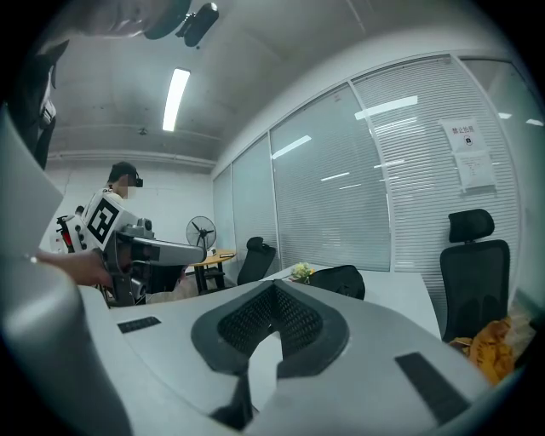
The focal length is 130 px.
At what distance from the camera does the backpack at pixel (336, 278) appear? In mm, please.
500
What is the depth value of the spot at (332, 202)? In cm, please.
99.8
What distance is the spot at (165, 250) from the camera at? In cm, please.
12.8
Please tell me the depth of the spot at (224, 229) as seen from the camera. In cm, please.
256.2
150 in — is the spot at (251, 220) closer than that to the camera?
Yes
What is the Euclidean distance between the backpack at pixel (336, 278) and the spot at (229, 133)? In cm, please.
303.0
